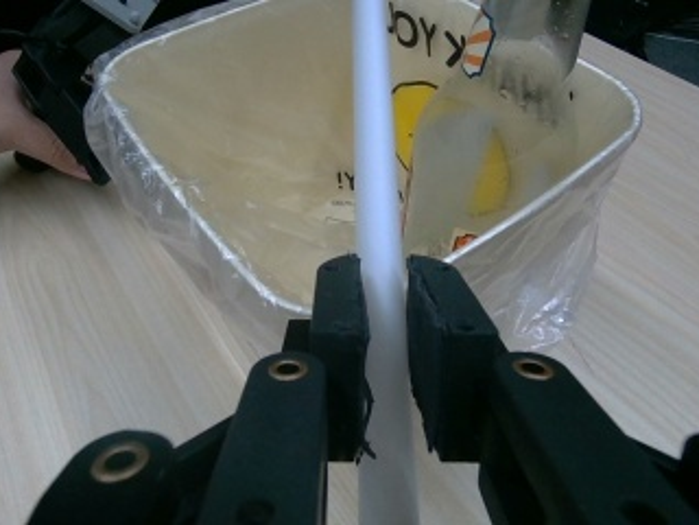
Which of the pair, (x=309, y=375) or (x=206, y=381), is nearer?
(x=309, y=375)

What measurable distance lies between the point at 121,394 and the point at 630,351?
280 mm

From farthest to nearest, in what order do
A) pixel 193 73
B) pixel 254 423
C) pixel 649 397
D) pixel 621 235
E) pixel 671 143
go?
pixel 671 143, pixel 621 235, pixel 649 397, pixel 193 73, pixel 254 423

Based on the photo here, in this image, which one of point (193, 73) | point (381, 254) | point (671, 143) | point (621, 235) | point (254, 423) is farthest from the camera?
point (671, 143)

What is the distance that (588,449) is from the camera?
0.179 ft

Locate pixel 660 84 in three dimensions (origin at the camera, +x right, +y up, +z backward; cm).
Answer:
(28.0, 16.0, -42.9)

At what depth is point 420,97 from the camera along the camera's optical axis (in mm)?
257

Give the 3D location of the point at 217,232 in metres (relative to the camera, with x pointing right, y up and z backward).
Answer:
(-0.036, 0.008, -0.130)

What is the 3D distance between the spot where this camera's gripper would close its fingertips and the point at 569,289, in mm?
115

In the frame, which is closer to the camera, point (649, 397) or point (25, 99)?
point (649, 397)

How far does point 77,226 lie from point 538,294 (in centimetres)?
29.3

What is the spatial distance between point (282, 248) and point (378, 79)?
0.166 meters

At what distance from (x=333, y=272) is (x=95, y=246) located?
271mm

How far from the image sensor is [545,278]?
0.194m

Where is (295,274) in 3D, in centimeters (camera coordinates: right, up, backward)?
(-3.3, -0.7, -28.9)

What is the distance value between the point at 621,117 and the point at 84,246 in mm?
309

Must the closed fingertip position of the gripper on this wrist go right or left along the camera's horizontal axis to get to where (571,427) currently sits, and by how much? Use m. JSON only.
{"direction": "right", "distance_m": 0.020}

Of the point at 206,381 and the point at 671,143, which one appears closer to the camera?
the point at 206,381

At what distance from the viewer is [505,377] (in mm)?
68

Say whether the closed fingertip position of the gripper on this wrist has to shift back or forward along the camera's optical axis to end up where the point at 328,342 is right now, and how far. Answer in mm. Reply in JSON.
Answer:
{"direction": "back", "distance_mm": 38}

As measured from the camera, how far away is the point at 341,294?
0.086m

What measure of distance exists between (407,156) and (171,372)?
0.185 meters

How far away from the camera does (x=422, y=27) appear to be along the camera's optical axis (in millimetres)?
235

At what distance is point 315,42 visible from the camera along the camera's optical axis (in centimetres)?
24.1

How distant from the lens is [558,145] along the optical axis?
19.9 centimetres

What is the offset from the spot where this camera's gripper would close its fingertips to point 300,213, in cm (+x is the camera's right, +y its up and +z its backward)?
(-3.9, 3.8, -19.3)

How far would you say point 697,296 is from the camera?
0.291 meters
